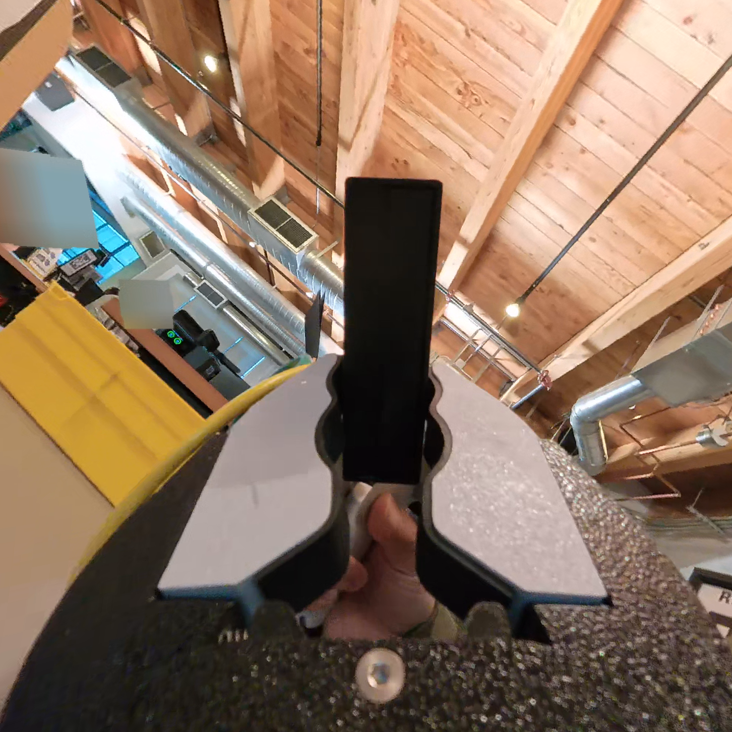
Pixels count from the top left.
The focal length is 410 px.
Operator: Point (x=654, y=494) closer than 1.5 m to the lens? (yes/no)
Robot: No
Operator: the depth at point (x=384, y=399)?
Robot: Approximately 0.12 m
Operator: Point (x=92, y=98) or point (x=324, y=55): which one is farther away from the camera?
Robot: Point (x=92, y=98)
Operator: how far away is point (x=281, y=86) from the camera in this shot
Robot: Approximately 4.08 m
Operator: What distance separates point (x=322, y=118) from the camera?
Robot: Approximately 3.98 m
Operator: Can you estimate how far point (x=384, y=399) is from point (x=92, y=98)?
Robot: Approximately 6.58 m
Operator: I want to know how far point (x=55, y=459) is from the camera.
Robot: Approximately 0.35 m
